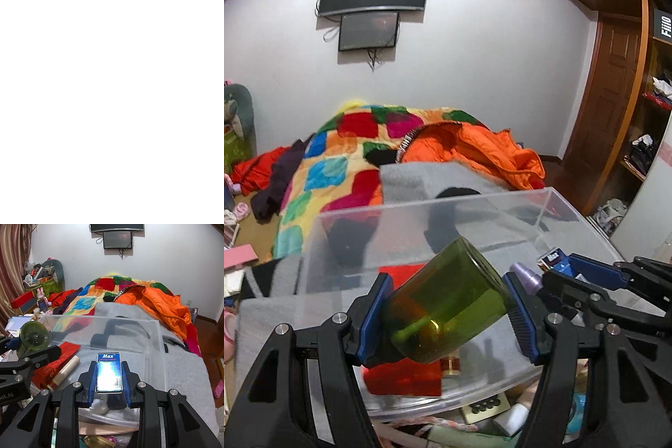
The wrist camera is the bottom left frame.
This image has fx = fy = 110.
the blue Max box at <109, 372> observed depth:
11 cm
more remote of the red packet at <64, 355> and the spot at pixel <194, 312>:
the spot at pixel <194, 312>
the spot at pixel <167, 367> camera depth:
18 cm
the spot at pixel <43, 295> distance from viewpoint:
95 cm
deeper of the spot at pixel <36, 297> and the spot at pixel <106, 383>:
the spot at pixel <36, 297>
